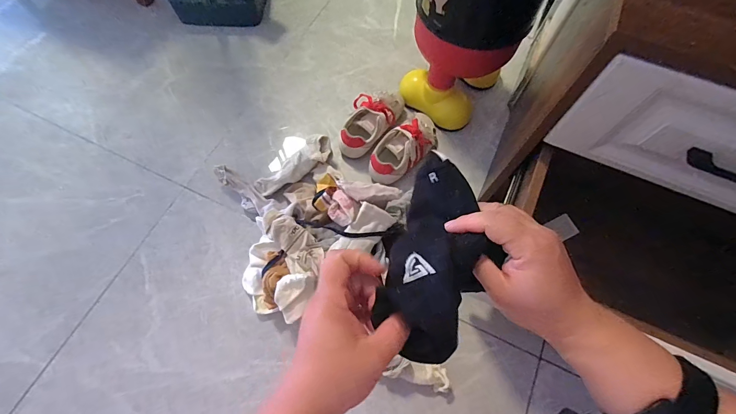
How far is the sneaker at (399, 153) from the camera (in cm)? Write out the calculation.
Opposite edges: (370, 176), (432, 122)
Physical span parallel to the image plane ≈ 18.7 cm
Apparent span = √((432 - 370)² + (176 - 122)²) = 82 px
Focal length ≈ 340 px
Distance from the camera = focal length × physical span / apparent span = 340 × 18.7 / 82 = 77.5 cm
